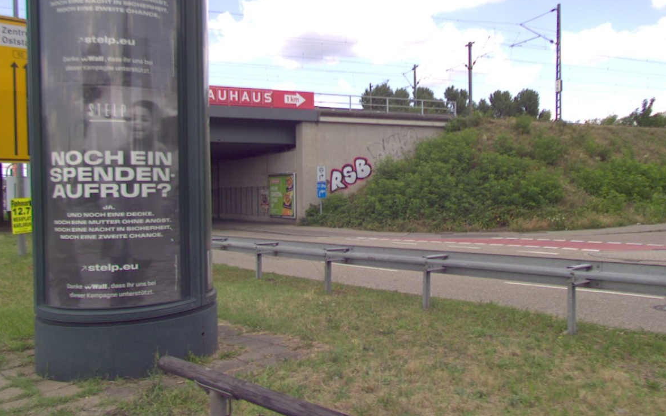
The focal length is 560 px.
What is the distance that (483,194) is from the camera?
28.8 m

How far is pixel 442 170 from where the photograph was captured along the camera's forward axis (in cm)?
3036

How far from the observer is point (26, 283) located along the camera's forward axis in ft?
35.2

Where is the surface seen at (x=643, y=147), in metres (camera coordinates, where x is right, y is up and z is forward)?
(22.94, 4.35, 40.65)

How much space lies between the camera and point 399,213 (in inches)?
1148

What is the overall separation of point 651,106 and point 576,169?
32.7 metres

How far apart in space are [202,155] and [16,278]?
896cm

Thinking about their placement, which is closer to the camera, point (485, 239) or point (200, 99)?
point (200, 99)

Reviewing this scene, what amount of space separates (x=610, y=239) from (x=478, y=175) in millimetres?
8872

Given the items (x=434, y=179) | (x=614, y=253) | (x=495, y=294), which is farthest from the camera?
(x=434, y=179)

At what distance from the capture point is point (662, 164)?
121 feet

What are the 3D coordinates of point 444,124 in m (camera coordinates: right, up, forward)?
(7.40, 5.36, 36.79)

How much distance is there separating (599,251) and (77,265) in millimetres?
16118

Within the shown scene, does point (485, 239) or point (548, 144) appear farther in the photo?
point (548, 144)

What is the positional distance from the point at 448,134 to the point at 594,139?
1131 centimetres

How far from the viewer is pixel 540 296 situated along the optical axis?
9.74m

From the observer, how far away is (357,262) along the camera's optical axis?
9063 millimetres

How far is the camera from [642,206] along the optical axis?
27918 millimetres

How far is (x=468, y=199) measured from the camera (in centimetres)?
2829

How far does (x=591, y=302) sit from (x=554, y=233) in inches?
710

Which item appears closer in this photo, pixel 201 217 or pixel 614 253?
pixel 201 217

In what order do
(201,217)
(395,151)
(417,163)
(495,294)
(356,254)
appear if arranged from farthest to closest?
(395,151), (417,163), (495,294), (356,254), (201,217)

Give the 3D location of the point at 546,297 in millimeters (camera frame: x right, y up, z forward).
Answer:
(3671, -1483, 9561)
